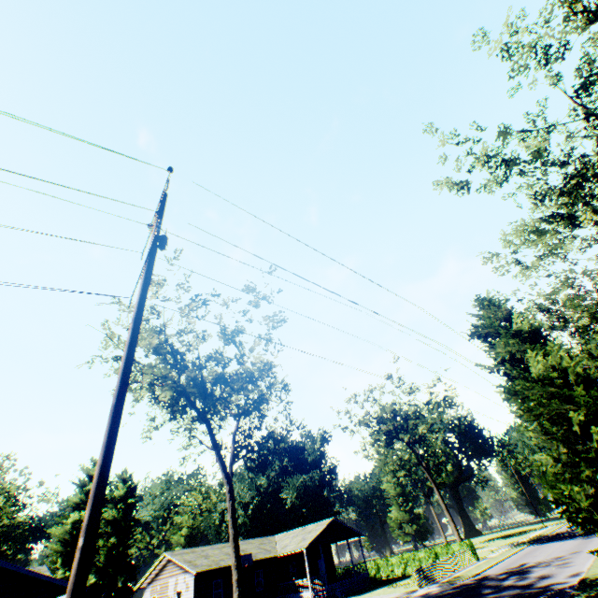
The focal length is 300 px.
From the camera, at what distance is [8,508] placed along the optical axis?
200 ft

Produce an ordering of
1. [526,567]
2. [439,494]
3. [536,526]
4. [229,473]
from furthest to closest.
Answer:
1. [536,526]
2. [439,494]
3. [526,567]
4. [229,473]

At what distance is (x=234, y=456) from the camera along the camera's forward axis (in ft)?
74.0

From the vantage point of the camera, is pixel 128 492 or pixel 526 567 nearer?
pixel 526 567

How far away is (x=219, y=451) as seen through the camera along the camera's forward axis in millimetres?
21688

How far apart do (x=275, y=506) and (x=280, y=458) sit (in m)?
35.5

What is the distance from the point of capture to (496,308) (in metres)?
21.4

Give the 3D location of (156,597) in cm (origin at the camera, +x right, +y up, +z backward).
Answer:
(-1459, -3056, -3061)

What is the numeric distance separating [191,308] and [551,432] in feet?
78.7

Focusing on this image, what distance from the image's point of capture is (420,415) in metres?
42.7

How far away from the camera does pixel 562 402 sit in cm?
1692

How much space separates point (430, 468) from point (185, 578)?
32.8m

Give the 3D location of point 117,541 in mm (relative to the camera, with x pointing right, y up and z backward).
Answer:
(-32214, -42980, -53000)

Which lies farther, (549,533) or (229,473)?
(549,533)

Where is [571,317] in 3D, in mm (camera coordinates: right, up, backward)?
(36808, -2462, -40406)

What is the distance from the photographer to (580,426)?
16.6 metres

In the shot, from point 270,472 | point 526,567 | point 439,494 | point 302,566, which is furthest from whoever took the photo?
point 270,472

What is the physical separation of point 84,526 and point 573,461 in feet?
72.9

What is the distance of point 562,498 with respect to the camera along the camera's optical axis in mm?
16031

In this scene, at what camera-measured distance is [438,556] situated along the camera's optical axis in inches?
1396

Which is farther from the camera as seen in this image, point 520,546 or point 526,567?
point 520,546

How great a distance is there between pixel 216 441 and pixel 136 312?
19586 millimetres

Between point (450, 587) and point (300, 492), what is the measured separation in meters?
29.1
